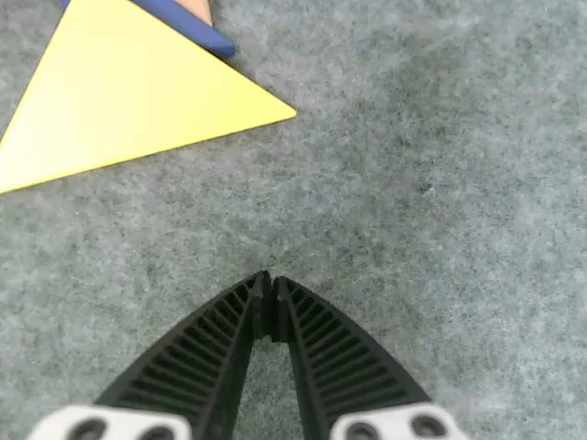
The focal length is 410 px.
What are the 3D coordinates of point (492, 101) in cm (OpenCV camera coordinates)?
(7.0, -4.4, 15.3)

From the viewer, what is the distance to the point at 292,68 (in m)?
0.14

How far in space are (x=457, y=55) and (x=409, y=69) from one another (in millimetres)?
20

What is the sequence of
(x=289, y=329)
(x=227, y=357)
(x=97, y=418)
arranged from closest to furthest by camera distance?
1. (x=97, y=418)
2. (x=227, y=357)
3. (x=289, y=329)

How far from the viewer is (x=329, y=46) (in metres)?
0.14

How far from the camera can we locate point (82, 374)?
12.5 centimetres

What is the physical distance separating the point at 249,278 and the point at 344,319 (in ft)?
0.11

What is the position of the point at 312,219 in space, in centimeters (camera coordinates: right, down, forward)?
(0.3, 0.0, 13.9)

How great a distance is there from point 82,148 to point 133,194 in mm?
20

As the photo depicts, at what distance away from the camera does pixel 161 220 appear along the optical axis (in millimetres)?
131

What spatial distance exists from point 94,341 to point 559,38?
197 millimetres

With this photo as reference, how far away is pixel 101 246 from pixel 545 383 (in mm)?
159

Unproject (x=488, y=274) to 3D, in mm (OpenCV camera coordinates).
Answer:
(66, 19, 148)

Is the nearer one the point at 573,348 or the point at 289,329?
the point at 289,329

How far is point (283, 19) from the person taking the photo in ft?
0.47

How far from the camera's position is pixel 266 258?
13.5 cm

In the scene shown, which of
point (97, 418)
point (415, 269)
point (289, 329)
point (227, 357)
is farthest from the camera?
point (415, 269)

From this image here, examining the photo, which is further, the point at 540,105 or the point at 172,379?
the point at 540,105

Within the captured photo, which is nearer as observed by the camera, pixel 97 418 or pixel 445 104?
pixel 97 418

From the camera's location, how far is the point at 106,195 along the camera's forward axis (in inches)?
5.08

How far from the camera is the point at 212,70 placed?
128 millimetres

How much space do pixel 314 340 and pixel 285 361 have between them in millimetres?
36

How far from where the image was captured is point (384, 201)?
0.14m
